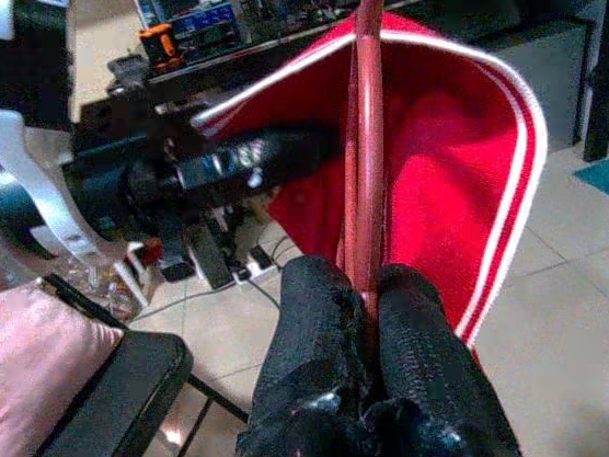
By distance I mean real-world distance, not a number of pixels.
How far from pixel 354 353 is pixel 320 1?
3.834 ft

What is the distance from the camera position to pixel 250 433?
0.198 feet

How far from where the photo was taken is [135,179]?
6.58 inches

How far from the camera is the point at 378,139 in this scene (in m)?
0.082

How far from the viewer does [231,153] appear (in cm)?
16.4

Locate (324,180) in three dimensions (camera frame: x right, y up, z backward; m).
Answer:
(0.008, 0.019, -0.176)

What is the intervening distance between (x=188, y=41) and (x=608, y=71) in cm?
117.9

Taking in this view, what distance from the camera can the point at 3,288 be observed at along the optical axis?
0.193 metres

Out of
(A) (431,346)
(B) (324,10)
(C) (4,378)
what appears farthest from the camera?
(B) (324,10)

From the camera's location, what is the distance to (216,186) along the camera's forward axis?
169 millimetres

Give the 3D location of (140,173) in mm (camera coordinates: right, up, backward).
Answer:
(-61, 20, -167)

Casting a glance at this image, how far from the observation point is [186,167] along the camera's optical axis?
16.8 cm

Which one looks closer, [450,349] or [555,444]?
[450,349]

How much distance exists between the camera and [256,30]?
1.124 m

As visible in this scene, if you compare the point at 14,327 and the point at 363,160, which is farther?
the point at 14,327

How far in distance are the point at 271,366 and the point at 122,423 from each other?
2.494ft

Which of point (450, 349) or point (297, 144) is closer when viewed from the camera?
point (450, 349)

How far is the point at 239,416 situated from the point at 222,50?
849 millimetres

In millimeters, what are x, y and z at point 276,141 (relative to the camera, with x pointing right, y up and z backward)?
(-10, 31, -161)

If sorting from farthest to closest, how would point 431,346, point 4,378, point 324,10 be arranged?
1. point 324,10
2. point 4,378
3. point 431,346

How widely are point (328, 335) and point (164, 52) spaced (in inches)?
49.06

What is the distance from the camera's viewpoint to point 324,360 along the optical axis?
0.063 metres

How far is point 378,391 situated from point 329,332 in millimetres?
12
